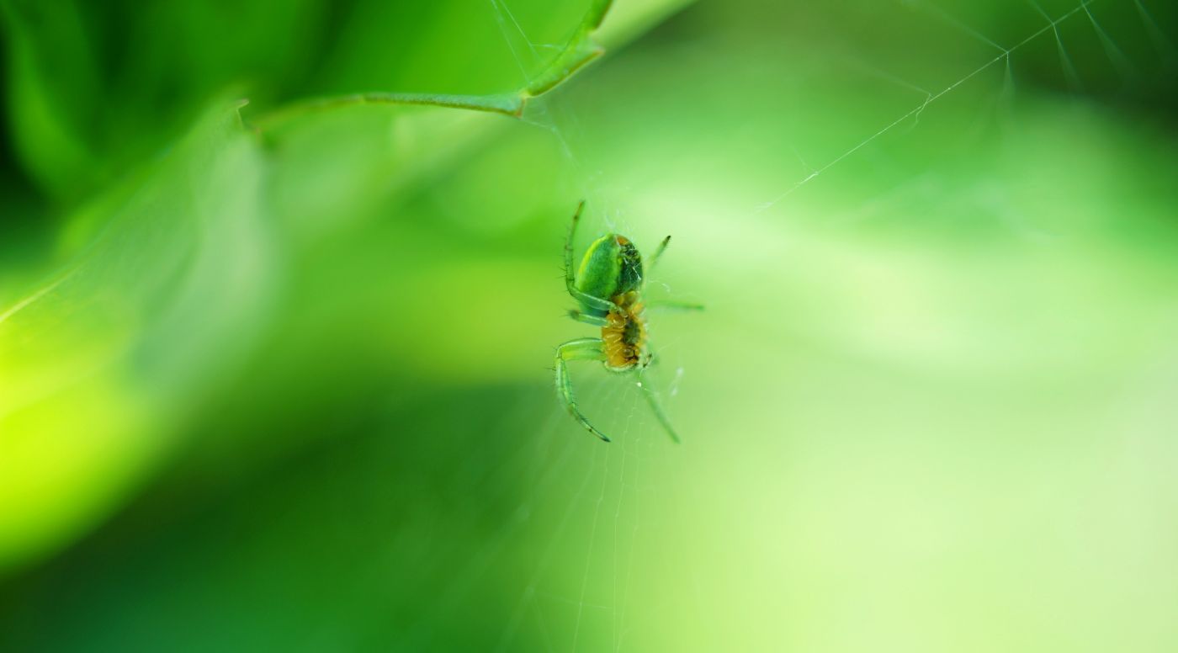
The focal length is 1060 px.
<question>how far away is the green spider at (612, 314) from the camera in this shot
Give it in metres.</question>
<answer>0.048 m.</answer>
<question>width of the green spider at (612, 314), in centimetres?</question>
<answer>0.6 cm.</answer>
